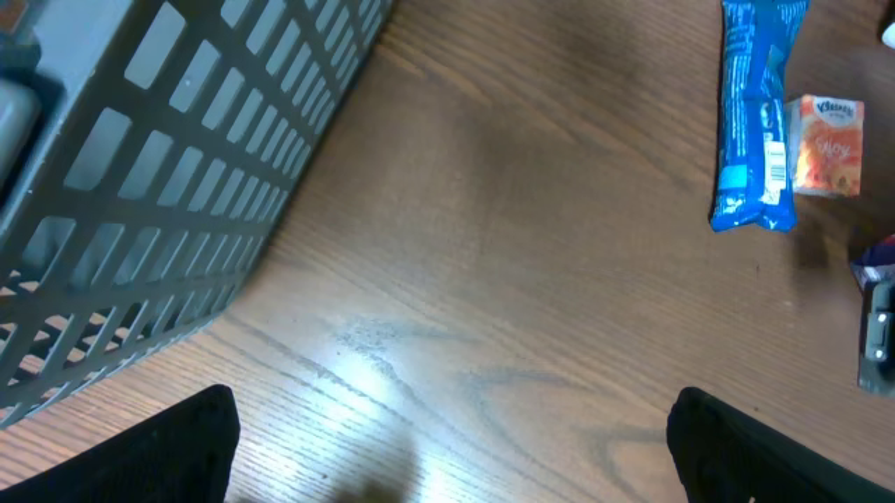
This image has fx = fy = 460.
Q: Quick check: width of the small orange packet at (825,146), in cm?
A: 5.4 centimetres
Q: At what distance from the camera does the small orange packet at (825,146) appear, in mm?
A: 351 millimetres
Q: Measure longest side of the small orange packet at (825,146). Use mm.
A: 77 millimetres
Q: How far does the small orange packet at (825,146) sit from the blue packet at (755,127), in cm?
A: 5.8 centimetres
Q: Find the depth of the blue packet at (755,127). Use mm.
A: 349 millimetres
